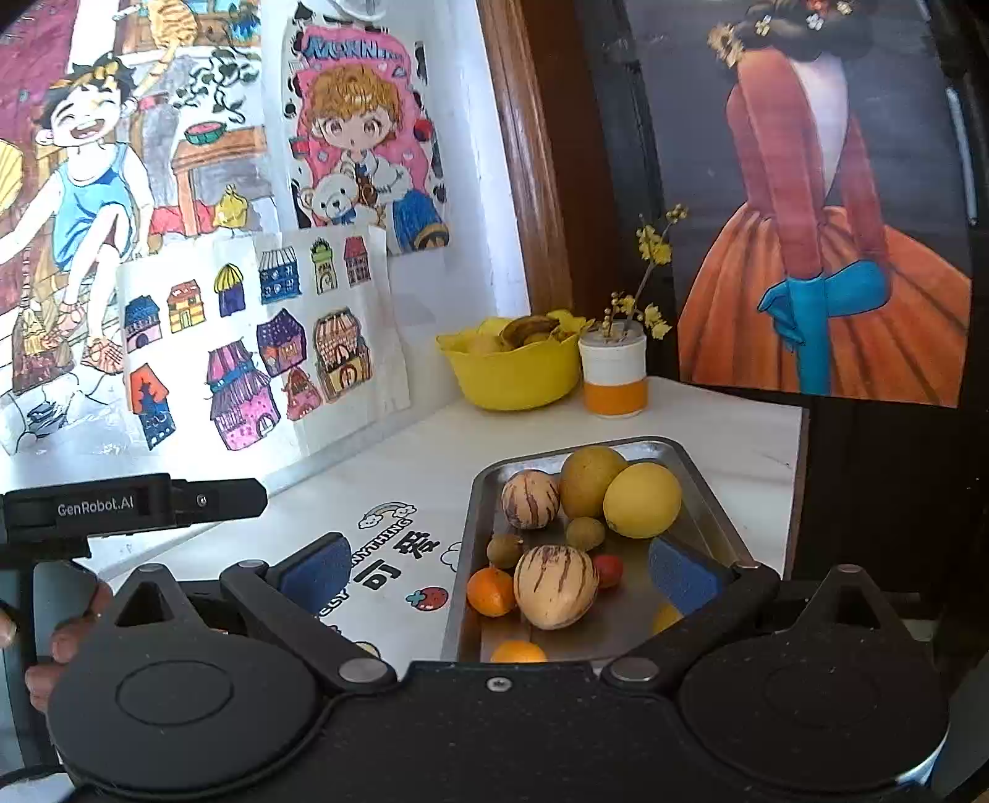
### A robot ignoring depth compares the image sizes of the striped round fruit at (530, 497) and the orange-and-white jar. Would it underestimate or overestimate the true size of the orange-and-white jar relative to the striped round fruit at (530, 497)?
underestimate

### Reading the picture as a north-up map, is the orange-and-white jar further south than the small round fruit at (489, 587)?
no

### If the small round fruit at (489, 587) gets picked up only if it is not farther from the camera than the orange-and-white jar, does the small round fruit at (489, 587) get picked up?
yes

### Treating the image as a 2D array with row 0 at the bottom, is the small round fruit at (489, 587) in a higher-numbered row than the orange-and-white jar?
no

